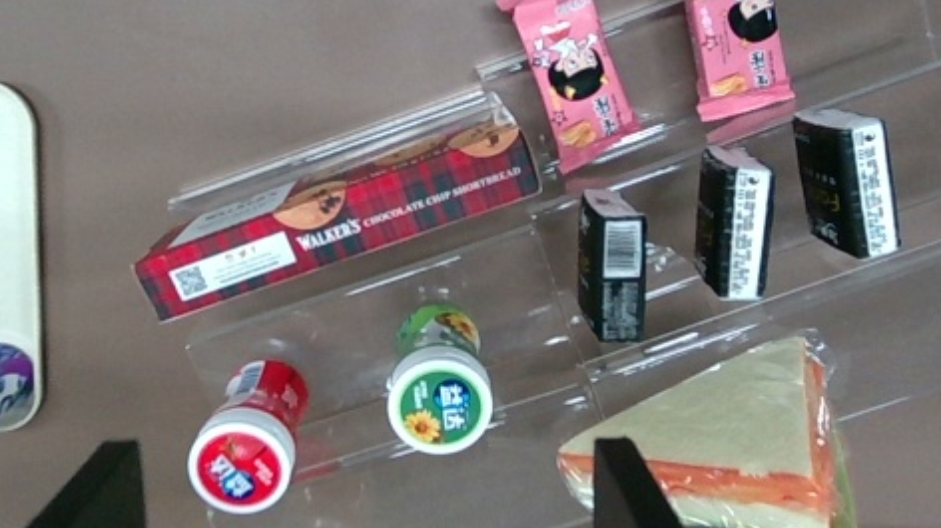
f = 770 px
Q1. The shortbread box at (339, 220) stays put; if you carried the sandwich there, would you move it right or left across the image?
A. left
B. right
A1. A.

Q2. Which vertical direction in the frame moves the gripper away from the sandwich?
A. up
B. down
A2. A.

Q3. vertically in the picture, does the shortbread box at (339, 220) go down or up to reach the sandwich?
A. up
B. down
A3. B.

